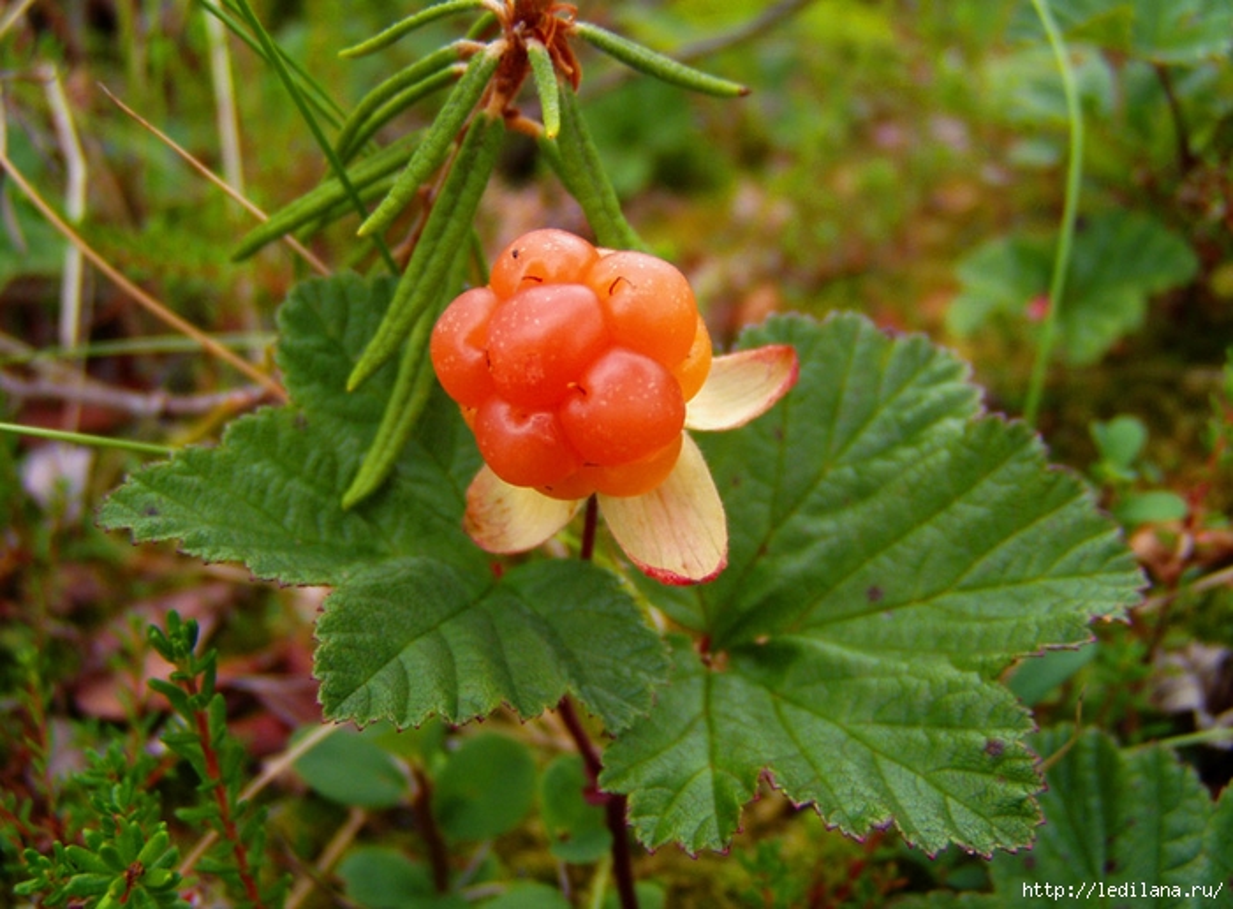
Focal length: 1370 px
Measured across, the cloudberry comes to 1.8 centimeters.
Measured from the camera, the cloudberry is 9.4 centimeters away.
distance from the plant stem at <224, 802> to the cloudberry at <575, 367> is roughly 4.4 centimeters
